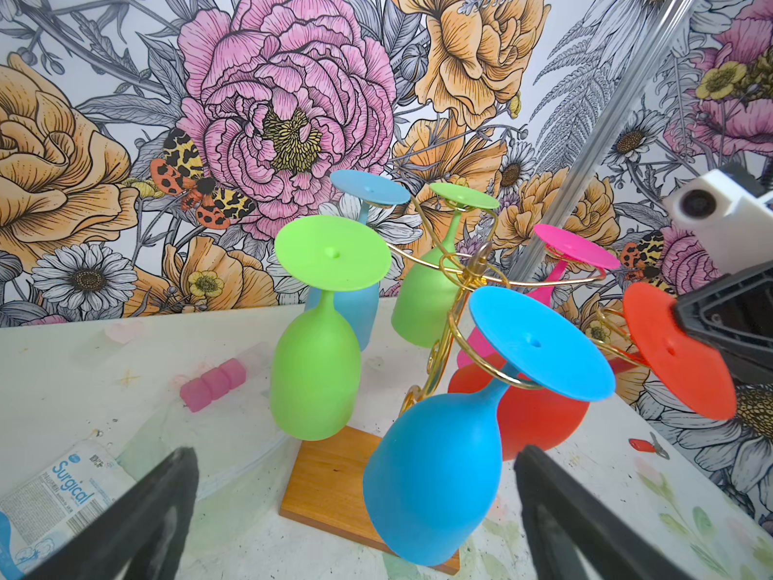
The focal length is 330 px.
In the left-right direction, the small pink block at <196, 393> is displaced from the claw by 23.0 cm left.
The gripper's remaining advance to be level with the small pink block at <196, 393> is 28.4 cm.
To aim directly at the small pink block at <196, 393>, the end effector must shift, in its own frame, down.
